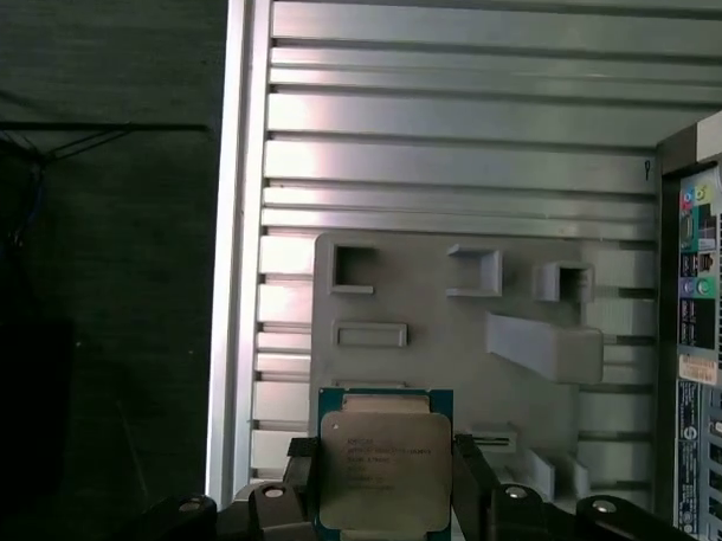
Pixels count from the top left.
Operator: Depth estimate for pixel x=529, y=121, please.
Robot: Roughly 15.5 inches
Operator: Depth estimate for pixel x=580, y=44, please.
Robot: Roughly 15.6 inches
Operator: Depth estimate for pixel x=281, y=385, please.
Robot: Roughly 15.1 inches
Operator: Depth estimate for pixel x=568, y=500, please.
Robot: Roughly 13.7 inches
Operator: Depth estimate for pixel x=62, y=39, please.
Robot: Roughly 50.1 inches
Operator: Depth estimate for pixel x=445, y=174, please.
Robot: Roughly 15.4 inches
